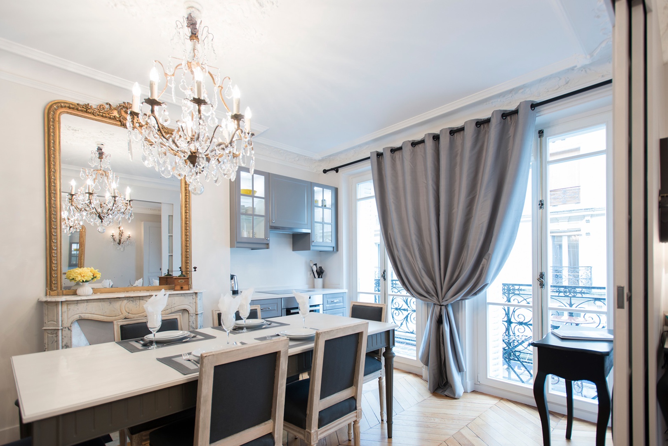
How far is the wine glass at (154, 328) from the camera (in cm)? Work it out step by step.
Edges: (154, 311), (154, 349)
Physical size ≈ 19.4 cm
Size in pixels = 349 - 311 = 38 px
Focal length ≈ 360 px
Distance = focal length × physical size / size in pixels = 360 × 19.4 / 38 = 183.8 cm
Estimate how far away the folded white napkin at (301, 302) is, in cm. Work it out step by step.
Edges: (297, 292), (306, 314)
Physical size ≈ 16.0 cm
Size in pixels = √((306 - 297)² + (314 - 292)²) = 24 px
Distance = focal length × physical size / size in pixels = 360 × 16.0 / 24 = 240.0 cm
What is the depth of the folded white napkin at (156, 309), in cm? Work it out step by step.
Edges: (161, 289), (150, 328)
Physical size ≈ 21.2 cm
Size in pixels = √((161 - 150)² + (328 - 289)²) = 41 px
Distance = focal length × physical size / size in pixels = 360 × 21.2 / 41 = 186.1 cm
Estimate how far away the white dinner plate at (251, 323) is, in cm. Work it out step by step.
Edges: (234, 323), (265, 322)
Physical size ≈ 21.6 cm
Size in pixels = √((265 - 234)² + (323 - 322)²) = 31 px
Distance = focal length × physical size / size in pixels = 360 × 21.6 / 31 = 250.8 cm
